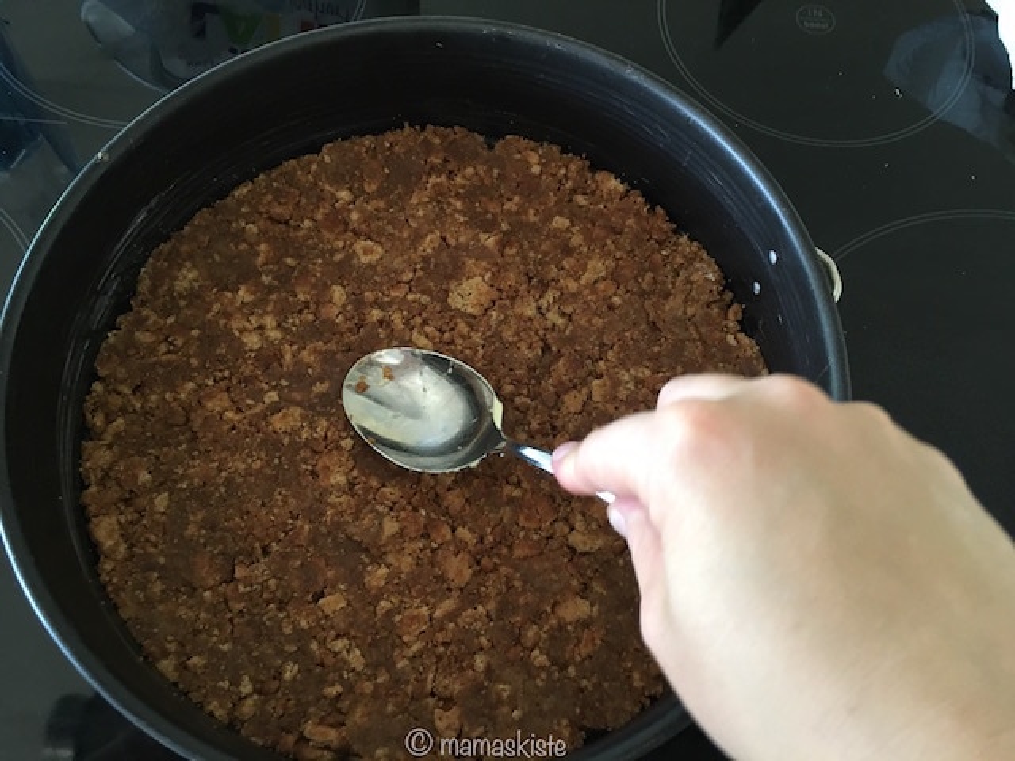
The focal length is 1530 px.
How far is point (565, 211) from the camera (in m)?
0.623
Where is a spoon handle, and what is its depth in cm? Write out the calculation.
Position in the image: (544, 463)
Endpoints: (508, 443), (612, 500)
Size in pixels = √((612 − 508)² + (500 − 443)²) = 119 px
Real size ≈ 4.3 cm
Depth = focal length × real size ÷ size in pixels = 1530 × 4.3 ÷ 119 = 55.3 cm
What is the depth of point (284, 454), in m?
0.572
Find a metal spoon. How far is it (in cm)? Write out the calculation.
Position in the image: (428, 411)
Endpoints: (346, 379), (612, 497)
Size in pixels = √((612 − 346)² + (497 − 379)²) = 291 px
Real size ≈ 11.0 cm
Depth = focal length × real size ÷ size in pixels = 1530 × 11.0 ÷ 291 = 57.8 cm
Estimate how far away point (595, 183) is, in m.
0.628
